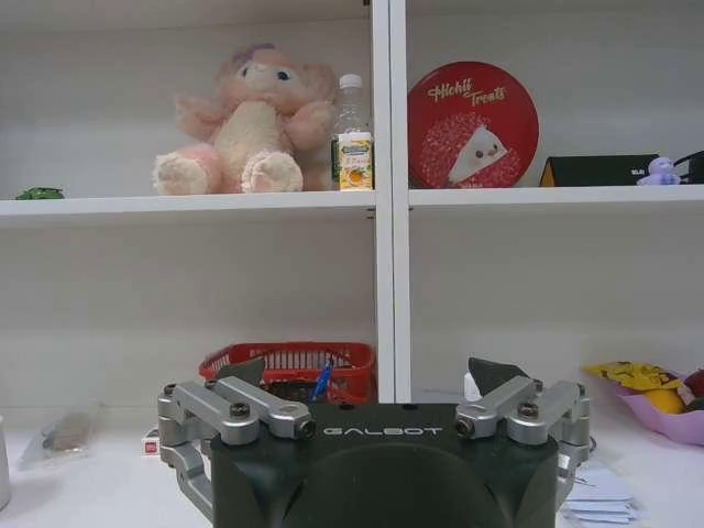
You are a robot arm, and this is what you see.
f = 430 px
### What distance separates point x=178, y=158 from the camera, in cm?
53.0

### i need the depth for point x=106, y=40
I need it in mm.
749

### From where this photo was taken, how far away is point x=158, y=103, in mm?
751

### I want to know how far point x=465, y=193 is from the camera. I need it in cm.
50.3

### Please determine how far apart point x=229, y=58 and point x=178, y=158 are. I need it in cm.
26.5

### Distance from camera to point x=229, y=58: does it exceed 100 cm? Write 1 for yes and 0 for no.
0

